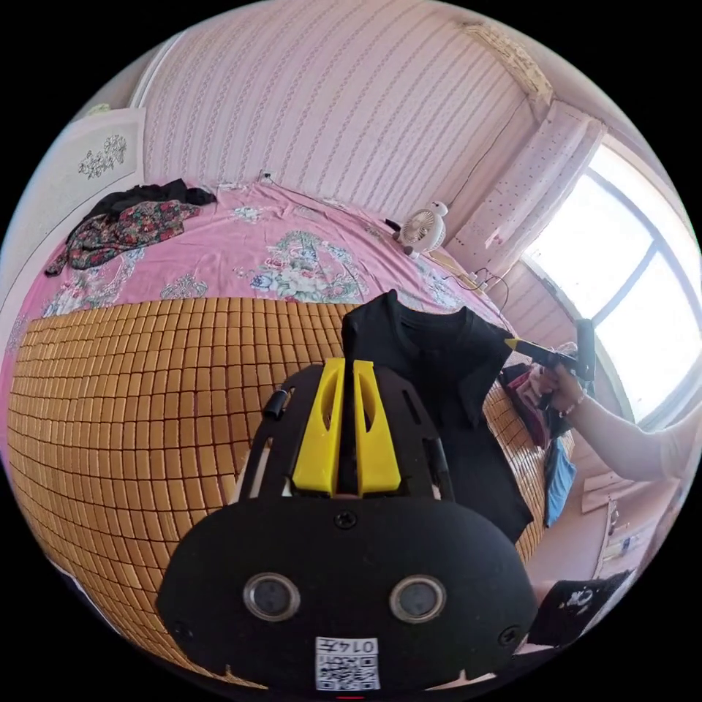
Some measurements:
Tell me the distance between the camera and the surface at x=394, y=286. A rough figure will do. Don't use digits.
Twenty-six inches.
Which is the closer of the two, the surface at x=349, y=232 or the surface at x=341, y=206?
The surface at x=349, y=232.
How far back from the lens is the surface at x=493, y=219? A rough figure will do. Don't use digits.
Fifty-three inches.
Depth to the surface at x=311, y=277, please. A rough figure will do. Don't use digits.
Twenty inches.
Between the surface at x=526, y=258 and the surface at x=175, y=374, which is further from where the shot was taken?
The surface at x=526, y=258.
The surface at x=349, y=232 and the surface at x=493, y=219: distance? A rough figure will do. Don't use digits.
Sixty-one inches.
